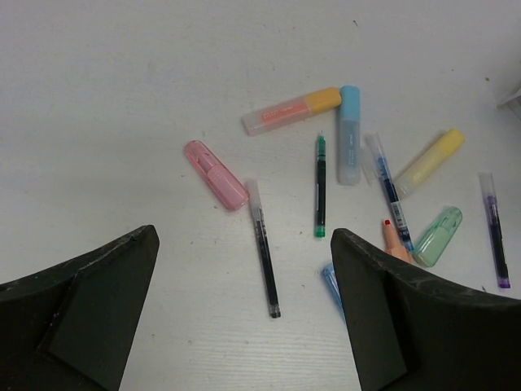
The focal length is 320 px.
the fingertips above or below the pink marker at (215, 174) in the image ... below
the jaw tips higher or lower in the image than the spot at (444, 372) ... higher
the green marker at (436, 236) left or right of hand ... right
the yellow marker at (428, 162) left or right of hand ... right
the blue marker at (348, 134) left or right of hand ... right
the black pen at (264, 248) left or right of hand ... right
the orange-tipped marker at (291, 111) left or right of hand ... right
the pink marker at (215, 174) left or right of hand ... left
